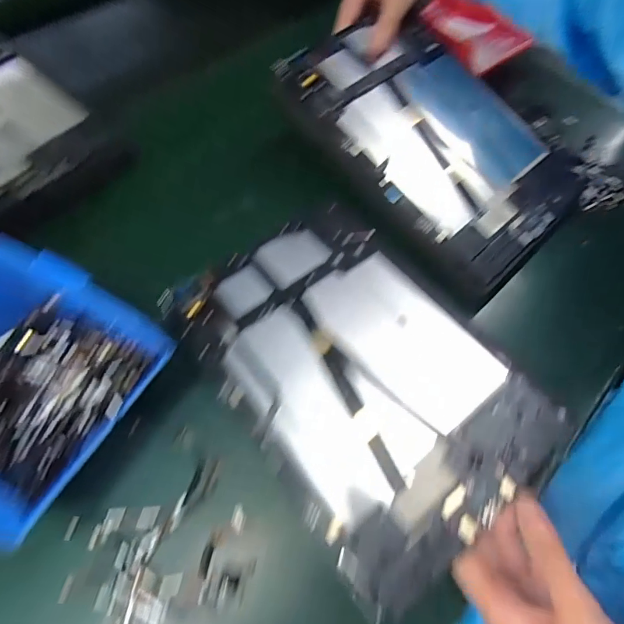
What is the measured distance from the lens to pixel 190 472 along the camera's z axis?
0.938 feet

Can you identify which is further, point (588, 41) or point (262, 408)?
point (588, 41)

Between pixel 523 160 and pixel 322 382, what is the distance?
25.3cm

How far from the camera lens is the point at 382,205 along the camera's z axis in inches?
12.92

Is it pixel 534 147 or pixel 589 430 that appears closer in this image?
pixel 589 430

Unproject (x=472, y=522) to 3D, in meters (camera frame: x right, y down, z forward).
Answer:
(0.084, 0.109, 0.217)

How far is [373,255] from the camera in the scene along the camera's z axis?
317 mm

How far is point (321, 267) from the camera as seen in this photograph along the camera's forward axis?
1.042ft

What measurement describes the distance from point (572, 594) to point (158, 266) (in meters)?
0.37

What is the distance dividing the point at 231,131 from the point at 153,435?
0.24 meters

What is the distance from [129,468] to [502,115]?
0.39 metres

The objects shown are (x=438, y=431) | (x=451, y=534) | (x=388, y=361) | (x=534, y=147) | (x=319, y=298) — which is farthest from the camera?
(x=534, y=147)

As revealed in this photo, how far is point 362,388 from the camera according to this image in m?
0.27

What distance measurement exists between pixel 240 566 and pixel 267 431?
0.08 m

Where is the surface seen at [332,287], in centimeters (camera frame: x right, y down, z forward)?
(1.7, -1.8, 30.7)

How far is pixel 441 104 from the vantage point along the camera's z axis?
13.80 inches

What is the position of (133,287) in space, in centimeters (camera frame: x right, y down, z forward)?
(-14.9, -2.2, 39.7)

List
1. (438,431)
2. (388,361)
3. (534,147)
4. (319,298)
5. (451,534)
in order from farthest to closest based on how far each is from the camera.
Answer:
(534,147)
(319,298)
(388,361)
(438,431)
(451,534)

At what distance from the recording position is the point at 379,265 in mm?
313

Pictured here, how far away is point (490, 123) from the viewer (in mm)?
349

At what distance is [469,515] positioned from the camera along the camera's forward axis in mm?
219

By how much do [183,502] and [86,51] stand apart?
19.18 inches

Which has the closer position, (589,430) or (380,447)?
(380,447)
